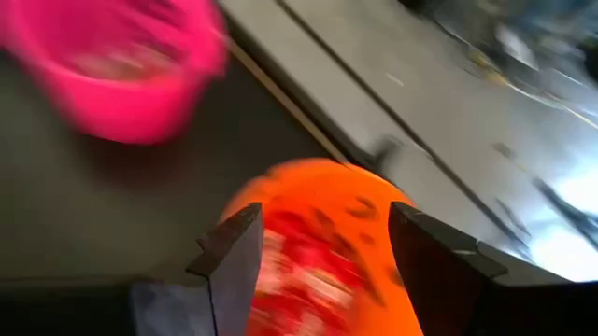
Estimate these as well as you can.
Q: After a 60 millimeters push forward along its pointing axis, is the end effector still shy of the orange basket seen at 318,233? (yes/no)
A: Yes
